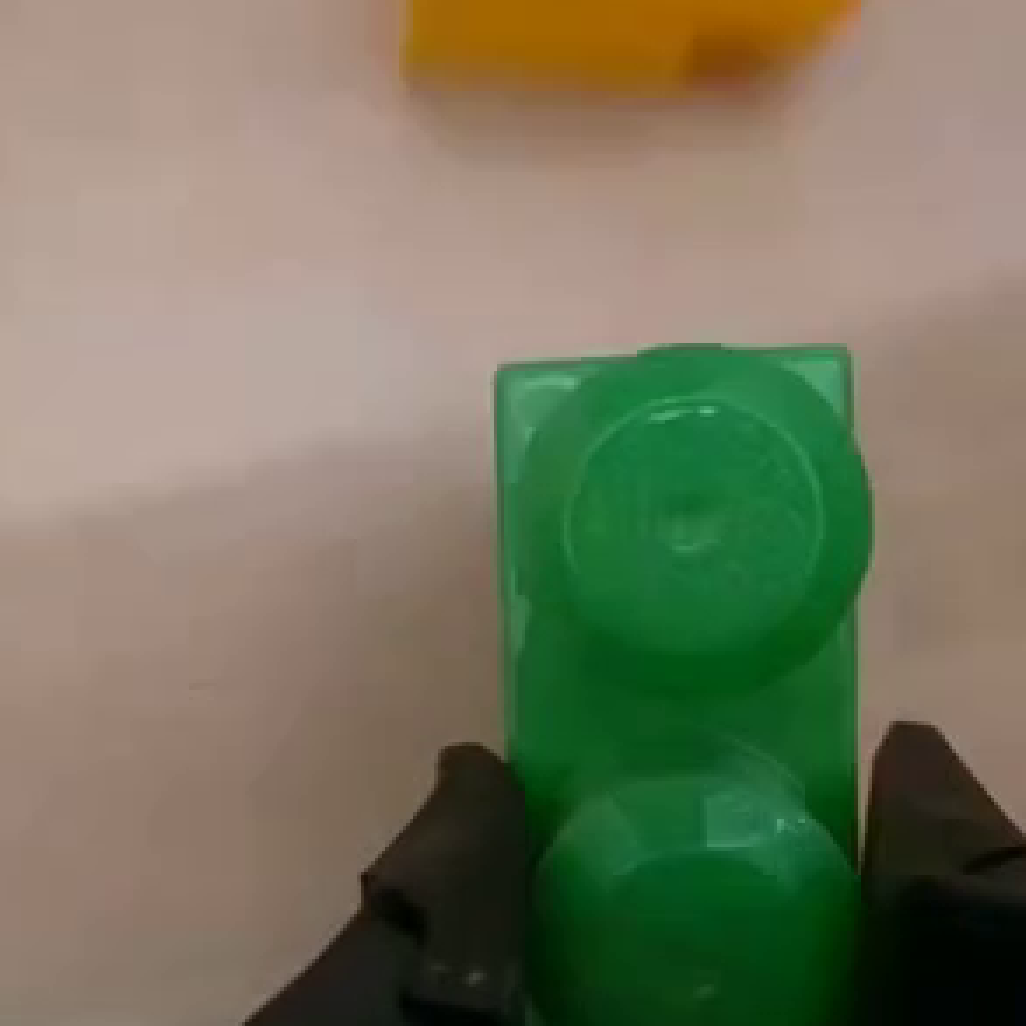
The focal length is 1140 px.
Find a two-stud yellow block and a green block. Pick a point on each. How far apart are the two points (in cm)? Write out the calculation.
Two-stud yellow block: at (604, 33), depth: about 14.4 cm
Green block: at (681, 467), depth: about 8.5 cm
Offset across the image: about 6.4 cm
Depth offset = 14.4 - 8.5 = 5.9 cm
Distance = sqrt(offset across the image^2 + depth offset^2) = sqrt(6.4^2 + 5.9^2) = 8.7 cm
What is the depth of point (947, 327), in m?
0.160
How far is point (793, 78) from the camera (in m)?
0.159
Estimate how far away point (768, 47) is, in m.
0.150
